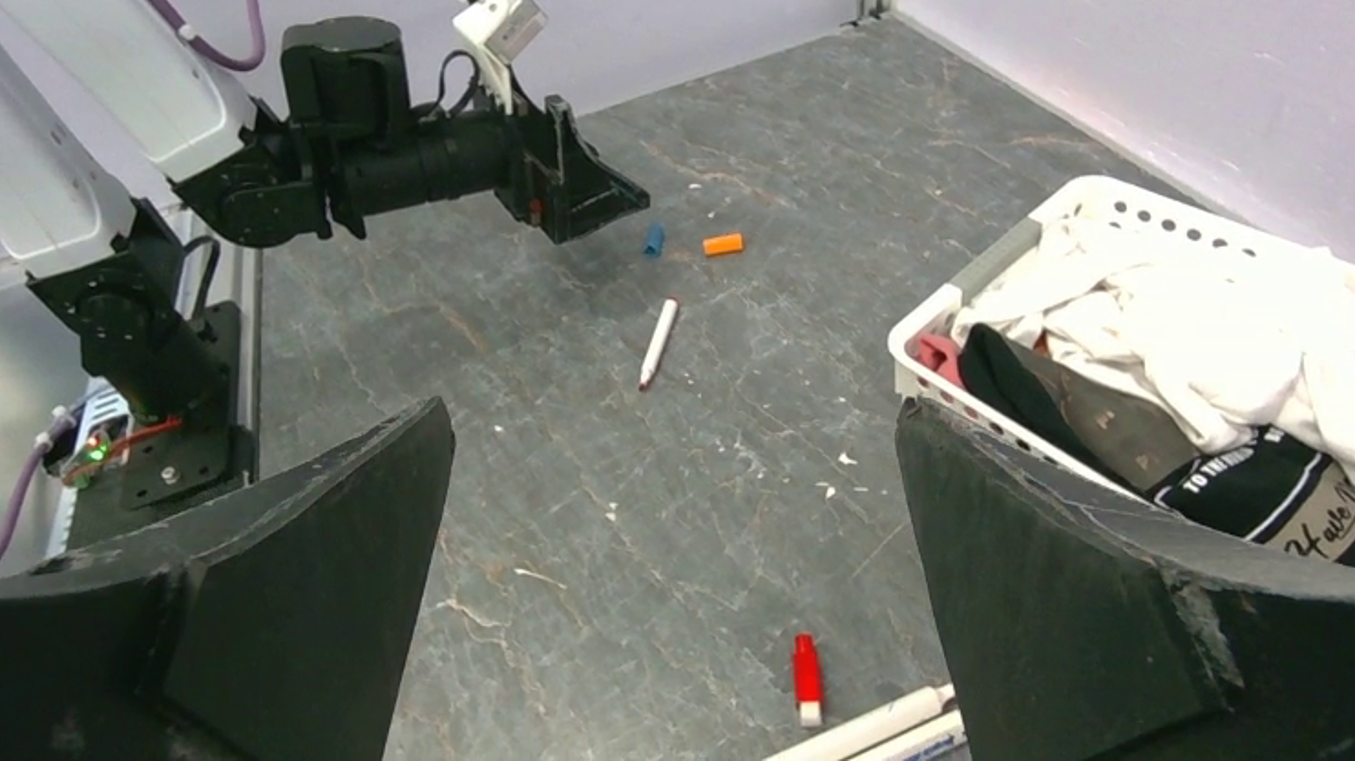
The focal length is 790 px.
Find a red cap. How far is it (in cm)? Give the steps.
Pixel: (806, 656)
Edges: (807, 634), (807, 701)
Size in the image = 701 - 634 = 67 px
True size ≈ 3.1 cm
Depth = focal length × true size / size in the image = 790 × 3.1 / 67 = 36.6 cm
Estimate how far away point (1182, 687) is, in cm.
6.5
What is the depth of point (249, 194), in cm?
46.7
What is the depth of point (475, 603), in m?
0.437
